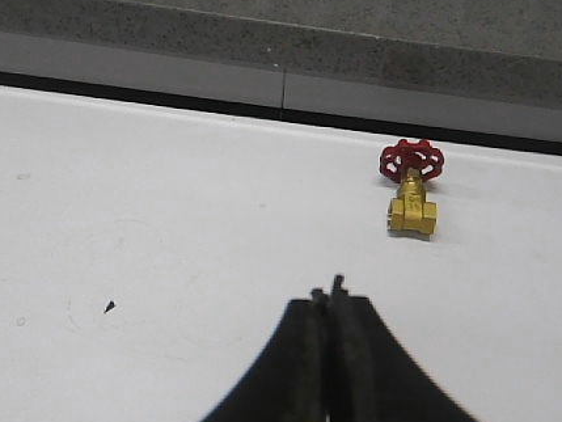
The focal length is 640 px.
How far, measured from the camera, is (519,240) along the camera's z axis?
49.0 centimetres

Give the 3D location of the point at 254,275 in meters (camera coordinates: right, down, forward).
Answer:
(-0.018, 0.045, 0.447)

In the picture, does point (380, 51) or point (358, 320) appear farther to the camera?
point (380, 51)

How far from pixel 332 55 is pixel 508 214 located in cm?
19.7

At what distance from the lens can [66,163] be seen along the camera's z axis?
1.724 feet

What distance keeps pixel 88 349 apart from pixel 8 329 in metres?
0.051

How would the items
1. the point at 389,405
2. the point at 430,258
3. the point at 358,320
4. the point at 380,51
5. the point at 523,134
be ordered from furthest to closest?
the point at 523,134 > the point at 380,51 > the point at 430,258 > the point at 358,320 > the point at 389,405

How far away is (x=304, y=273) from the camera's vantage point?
1.484 feet

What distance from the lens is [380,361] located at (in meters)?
0.093

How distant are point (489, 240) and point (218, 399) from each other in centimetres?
24.1

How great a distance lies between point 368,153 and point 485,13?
0.167m

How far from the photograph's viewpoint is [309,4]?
554 mm

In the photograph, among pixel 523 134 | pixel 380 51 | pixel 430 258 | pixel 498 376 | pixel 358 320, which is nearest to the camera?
pixel 358 320

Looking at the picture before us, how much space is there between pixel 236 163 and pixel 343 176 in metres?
0.091

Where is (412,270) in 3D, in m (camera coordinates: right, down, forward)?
(0.095, 0.043, 0.460)

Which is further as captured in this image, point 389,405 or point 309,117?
point 309,117

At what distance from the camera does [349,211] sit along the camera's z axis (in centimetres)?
50.3

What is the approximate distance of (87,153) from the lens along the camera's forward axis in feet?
1.757

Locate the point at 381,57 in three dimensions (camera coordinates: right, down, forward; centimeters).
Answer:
(8.4, -12.9, 53.1)

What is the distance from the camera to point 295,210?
500 millimetres

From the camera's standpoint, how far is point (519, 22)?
559mm

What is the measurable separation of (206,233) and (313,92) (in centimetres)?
17.6

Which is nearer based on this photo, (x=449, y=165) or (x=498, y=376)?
(x=498, y=376)
